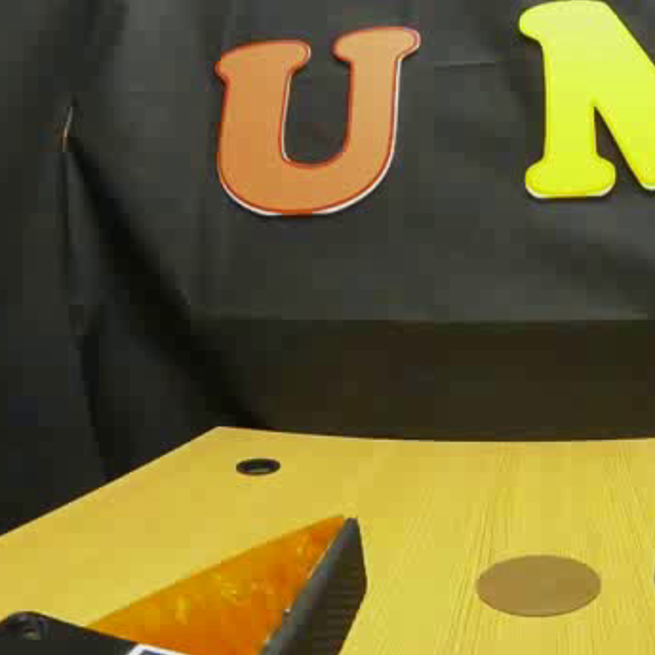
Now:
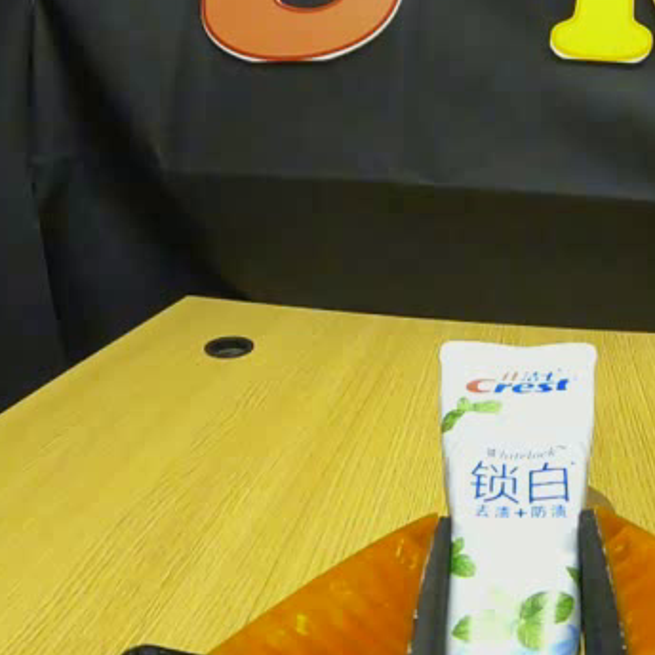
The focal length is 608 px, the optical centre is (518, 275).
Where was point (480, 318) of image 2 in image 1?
[484, 438]
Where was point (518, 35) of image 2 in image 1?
[498, 179]
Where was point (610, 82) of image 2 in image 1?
[581, 215]
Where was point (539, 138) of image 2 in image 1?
[523, 269]
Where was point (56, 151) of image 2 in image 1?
[92, 290]
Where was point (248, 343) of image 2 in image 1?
[275, 464]
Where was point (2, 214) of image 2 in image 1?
[44, 344]
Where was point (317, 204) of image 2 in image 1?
[331, 340]
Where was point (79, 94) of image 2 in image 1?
[111, 239]
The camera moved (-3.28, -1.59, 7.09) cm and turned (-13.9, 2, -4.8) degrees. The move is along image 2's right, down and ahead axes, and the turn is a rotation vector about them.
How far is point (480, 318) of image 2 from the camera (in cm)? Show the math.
Same point in image 1: (484, 438)
Lens distortion: too large to triangulate
Depth by eye ≈ 69.6 cm
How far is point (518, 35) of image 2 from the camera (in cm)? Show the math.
Same point in image 1: (498, 179)
Lens distortion: too large to triangulate
Depth by eye ≈ 60.0 cm
